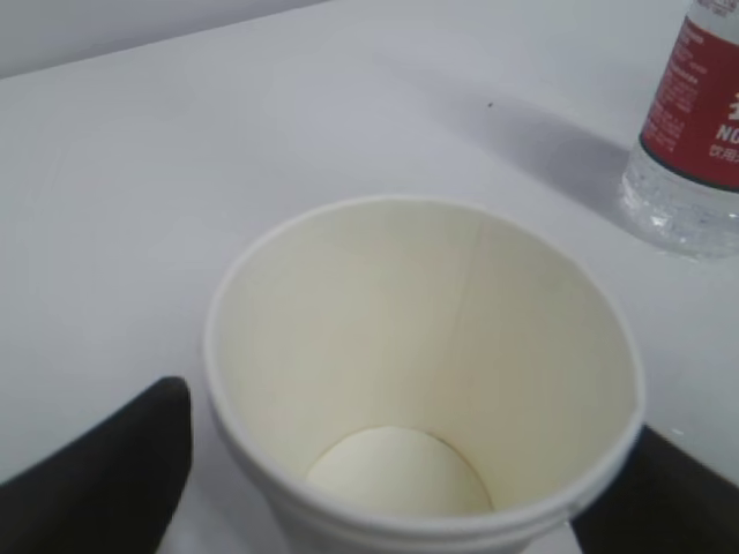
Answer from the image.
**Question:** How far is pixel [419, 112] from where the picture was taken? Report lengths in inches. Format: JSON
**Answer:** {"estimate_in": 12.3}

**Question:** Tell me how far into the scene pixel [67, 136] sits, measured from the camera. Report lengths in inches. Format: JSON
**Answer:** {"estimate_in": 10.5}

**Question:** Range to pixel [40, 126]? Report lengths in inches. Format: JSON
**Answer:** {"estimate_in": 10.8}

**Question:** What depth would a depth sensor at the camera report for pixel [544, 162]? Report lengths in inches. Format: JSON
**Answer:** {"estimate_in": 10.9}

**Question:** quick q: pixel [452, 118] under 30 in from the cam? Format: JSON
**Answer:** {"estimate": true}

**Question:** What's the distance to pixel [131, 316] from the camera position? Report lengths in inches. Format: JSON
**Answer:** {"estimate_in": 7.1}

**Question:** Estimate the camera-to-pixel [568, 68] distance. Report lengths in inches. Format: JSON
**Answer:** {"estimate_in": 14.9}

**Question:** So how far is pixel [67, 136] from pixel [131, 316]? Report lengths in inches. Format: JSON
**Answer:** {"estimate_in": 5.2}

